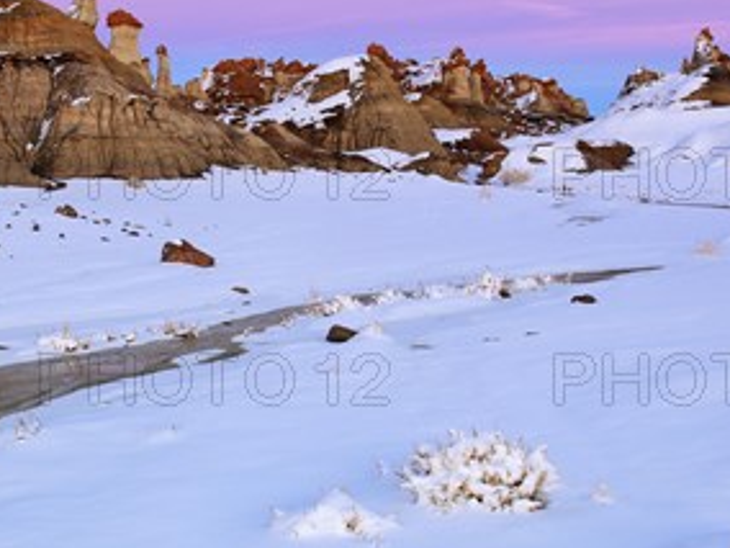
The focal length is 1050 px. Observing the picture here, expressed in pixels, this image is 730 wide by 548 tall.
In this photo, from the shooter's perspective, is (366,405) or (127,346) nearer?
(366,405)

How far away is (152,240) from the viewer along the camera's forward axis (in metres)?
25.8

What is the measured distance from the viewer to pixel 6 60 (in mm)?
41547

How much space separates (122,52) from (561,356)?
5967cm

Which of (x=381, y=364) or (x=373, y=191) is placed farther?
(x=373, y=191)

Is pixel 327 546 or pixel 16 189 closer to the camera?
pixel 327 546

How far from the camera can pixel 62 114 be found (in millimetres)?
38322

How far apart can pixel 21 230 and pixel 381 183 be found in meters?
17.0

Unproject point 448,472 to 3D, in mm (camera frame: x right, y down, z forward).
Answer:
(507, 1218, 6572)

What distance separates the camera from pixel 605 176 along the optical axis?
169 feet

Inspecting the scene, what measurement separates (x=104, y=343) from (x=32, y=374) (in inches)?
91.0

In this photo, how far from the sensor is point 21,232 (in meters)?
24.4

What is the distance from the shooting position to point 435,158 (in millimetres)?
56755

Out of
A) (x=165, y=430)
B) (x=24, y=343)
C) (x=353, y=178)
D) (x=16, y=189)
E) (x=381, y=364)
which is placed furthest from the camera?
(x=353, y=178)

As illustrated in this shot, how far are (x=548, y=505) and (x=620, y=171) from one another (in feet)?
169

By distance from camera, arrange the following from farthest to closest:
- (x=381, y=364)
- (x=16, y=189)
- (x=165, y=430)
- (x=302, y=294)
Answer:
(x=16, y=189) > (x=302, y=294) > (x=381, y=364) > (x=165, y=430)

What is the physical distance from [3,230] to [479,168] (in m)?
36.9

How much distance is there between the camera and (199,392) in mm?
10595

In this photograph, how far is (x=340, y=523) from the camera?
597cm

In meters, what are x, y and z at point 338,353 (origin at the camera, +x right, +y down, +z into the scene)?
(-0.32, 0.91, 12.07)

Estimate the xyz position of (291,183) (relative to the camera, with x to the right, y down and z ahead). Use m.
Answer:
(-2.65, -3.24, 37.58)

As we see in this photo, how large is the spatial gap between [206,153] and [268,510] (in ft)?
115

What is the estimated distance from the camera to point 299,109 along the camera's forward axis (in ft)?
225
